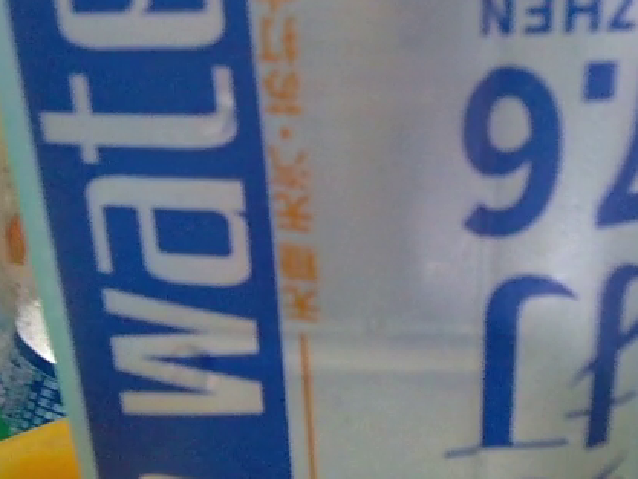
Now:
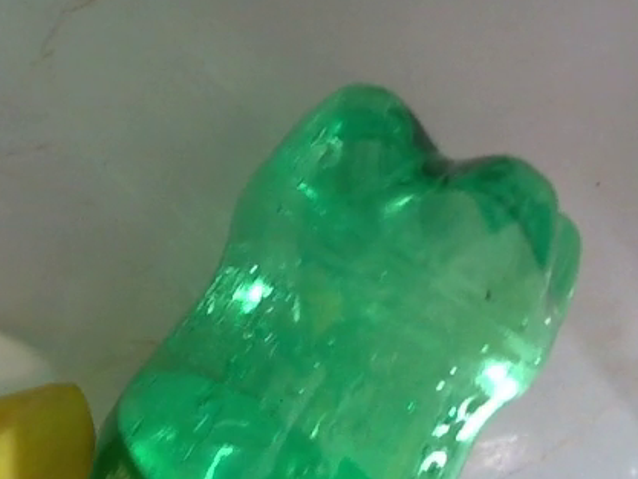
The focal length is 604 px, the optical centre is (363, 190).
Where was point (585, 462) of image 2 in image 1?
out of view
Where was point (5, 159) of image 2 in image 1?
out of view
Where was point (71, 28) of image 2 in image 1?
out of view
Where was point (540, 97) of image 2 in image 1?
out of view
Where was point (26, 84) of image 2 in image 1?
out of view
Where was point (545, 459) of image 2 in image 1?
out of view
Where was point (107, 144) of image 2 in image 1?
out of view
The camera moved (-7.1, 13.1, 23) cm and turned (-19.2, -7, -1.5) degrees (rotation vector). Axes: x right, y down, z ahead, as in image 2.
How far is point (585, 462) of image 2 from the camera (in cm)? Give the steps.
Match in image 1: out of view, so can't triangulate
Depth ≈ 16.2 cm
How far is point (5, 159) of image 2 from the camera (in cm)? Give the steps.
Match in image 1: out of view, so can't triangulate
Depth ≈ 12.1 cm
